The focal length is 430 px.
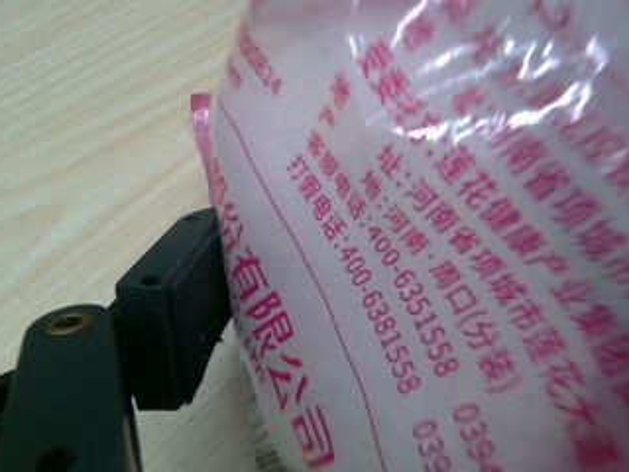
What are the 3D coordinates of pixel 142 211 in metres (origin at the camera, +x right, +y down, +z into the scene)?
(-0.053, -0.008, 0.136)

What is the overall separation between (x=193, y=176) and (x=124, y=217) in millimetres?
25

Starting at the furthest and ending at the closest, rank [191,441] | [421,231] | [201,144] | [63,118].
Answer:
1. [63,118]
2. [201,144]
3. [191,441]
4. [421,231]

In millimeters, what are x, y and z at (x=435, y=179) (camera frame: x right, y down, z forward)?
(17, -8, 60)

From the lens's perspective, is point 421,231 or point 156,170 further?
point 156,170

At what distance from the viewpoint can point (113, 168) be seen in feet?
0.48

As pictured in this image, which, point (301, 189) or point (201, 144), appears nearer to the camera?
point (301, 189)

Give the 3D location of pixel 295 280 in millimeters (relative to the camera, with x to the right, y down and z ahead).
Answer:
(-3, 7, 72)

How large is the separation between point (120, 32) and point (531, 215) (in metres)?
0.19

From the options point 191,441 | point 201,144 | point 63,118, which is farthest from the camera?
point 63,118

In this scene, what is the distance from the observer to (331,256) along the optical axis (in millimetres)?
69

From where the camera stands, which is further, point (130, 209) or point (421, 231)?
point (130, 209)

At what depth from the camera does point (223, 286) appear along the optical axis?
8.8 cm

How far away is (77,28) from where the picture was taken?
0.19 metres

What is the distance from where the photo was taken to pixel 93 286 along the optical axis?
0.12 meters

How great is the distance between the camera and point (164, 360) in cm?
7.2

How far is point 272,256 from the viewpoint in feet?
0.25

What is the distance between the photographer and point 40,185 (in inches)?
5.69

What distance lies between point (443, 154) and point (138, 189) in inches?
4.36

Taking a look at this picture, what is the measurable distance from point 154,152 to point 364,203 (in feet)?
0.34

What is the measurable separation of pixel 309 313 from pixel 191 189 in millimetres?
84

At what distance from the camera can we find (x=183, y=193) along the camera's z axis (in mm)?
139
